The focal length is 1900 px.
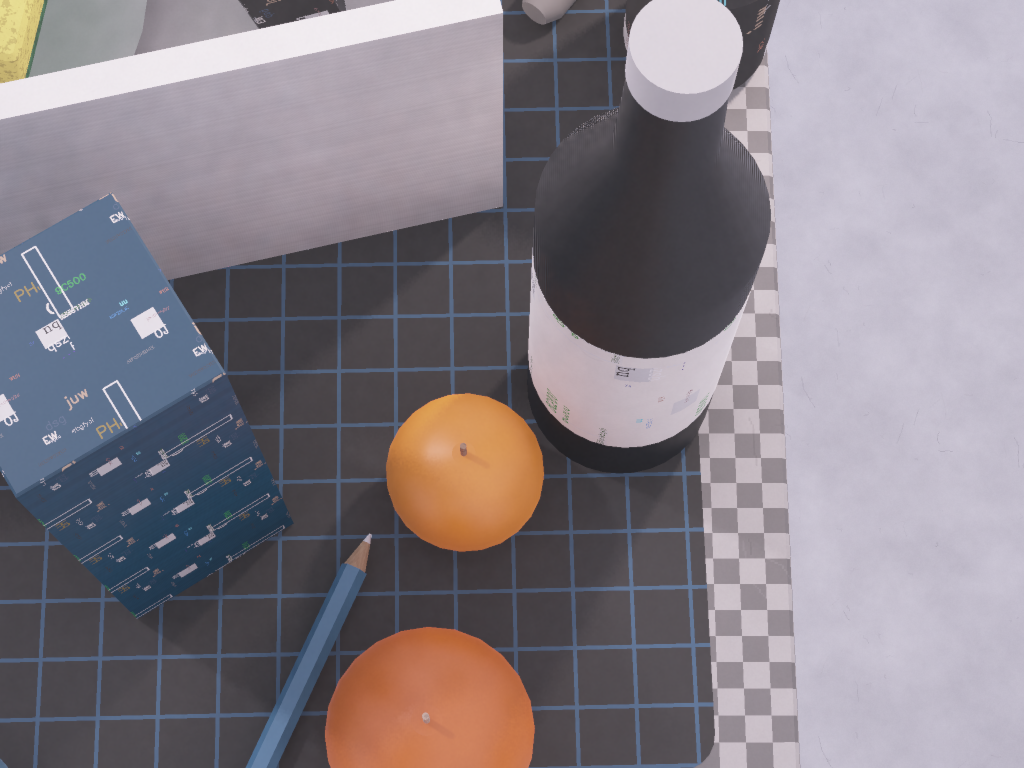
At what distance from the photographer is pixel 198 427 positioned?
606 millimetres

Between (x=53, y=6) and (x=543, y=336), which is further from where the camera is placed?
(x=53, y=6)

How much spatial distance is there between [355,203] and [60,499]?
0.23m

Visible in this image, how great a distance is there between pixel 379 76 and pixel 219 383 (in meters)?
0.15

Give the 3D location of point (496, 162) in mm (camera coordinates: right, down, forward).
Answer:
(-6, -89, 766)

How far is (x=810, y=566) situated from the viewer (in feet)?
5.02

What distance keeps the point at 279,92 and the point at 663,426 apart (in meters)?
0.19

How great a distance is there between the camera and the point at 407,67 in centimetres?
67.1

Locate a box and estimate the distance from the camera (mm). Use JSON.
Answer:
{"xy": [123, 415], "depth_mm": 574}

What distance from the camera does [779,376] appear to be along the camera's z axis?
0.79 metres

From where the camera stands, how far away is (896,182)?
1.63m

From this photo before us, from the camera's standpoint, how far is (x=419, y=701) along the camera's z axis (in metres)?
0.68

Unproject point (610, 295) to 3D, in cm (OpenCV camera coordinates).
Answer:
(3.1, -2.8, 59.4)

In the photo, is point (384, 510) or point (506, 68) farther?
point (506, 68)

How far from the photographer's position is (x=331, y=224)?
0.79m

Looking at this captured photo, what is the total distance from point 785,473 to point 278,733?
22.9 cm

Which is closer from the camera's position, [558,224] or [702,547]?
[558,224]

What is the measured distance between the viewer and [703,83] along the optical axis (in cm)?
49.7
